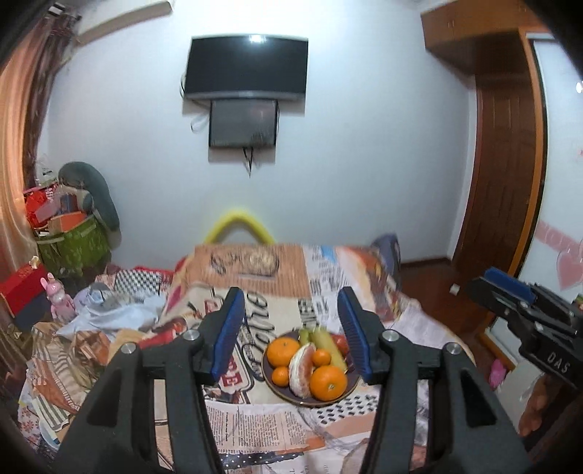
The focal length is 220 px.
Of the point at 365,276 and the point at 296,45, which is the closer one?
the point at 365,276

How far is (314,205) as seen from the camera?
1.507m

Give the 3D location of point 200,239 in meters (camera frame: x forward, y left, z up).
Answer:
(1.429, 0.620, -0.032)

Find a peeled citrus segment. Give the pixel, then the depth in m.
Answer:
[302,366], 0.335 m

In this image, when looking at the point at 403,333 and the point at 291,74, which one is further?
the point at 291,74

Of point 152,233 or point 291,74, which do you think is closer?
point 291,74

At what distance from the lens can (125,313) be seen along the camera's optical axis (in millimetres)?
508

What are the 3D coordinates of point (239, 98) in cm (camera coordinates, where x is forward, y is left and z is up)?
(110.2, 30.7, 79.1)

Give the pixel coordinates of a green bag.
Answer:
(73, 244)

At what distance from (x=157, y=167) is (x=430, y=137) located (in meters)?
2.068

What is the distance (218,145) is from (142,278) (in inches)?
32.70

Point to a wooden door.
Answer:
[507, 164]

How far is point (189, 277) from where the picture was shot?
60.9 centimetres

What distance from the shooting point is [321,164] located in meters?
1.411

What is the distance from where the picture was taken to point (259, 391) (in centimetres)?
32.5

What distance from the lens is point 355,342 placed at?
3.10 inches

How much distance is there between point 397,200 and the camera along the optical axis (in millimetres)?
1631

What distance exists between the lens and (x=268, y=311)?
1.845 ft

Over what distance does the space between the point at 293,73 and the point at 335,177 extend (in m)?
0.743

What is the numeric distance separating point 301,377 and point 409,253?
6.228 feet

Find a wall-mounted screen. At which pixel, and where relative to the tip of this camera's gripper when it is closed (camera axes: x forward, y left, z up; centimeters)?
(246,71), offset (90.4, 26.6, 98.8)
